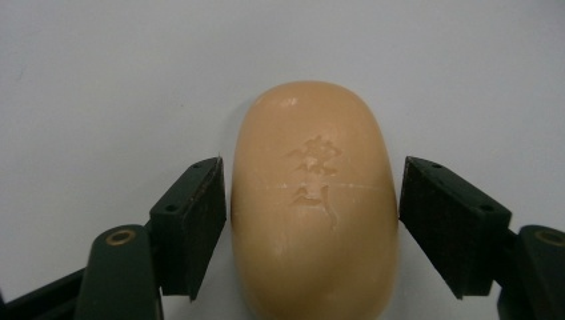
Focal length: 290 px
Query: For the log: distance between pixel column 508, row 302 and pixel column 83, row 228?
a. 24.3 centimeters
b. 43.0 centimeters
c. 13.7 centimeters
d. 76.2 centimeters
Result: c.
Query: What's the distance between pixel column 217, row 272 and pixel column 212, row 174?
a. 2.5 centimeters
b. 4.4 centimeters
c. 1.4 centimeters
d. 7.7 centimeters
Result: b.
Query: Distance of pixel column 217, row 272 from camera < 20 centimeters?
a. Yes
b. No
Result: a.
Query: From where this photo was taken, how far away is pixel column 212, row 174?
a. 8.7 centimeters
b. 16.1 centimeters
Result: a.
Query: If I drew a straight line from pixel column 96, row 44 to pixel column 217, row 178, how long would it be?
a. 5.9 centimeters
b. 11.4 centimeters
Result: b.
